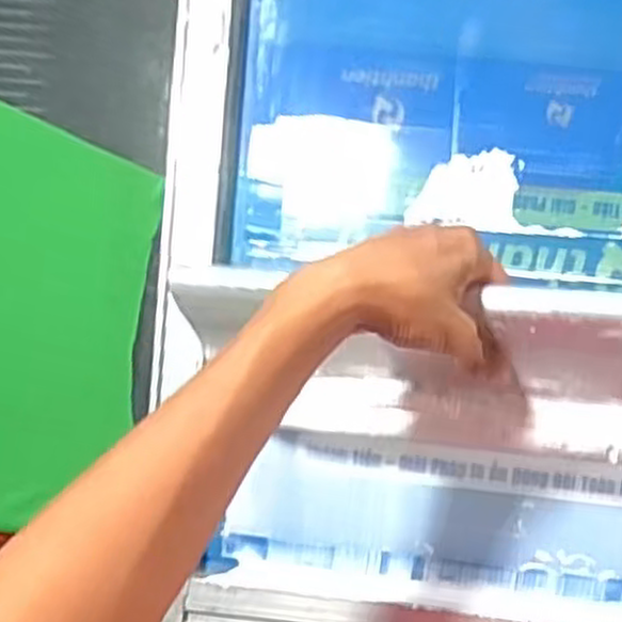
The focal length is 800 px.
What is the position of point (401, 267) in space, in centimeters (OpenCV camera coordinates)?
(4.6, -2.0, 39.4)

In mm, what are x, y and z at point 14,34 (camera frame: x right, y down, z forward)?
(-214, -201, 719)

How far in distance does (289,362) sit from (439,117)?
0.31 metres

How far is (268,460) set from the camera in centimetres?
60.5

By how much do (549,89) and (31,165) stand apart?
1.826ft

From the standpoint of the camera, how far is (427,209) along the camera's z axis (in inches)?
23.46

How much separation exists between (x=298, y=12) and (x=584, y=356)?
354 mm

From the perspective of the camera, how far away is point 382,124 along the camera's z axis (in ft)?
2.04

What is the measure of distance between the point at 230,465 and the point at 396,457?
0.24m

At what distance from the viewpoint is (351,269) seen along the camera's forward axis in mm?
385

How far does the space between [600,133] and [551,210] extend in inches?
2.57

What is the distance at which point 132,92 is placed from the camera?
0.69 m

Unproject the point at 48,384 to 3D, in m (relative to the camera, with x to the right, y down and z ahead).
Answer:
(-0.288, 0.092, 0.989)

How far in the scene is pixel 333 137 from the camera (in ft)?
2.08

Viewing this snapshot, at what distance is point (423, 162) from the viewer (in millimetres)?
606

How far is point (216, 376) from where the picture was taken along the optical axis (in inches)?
14.25

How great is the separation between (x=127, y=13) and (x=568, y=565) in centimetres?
53.2

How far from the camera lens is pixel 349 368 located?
0.52 metres
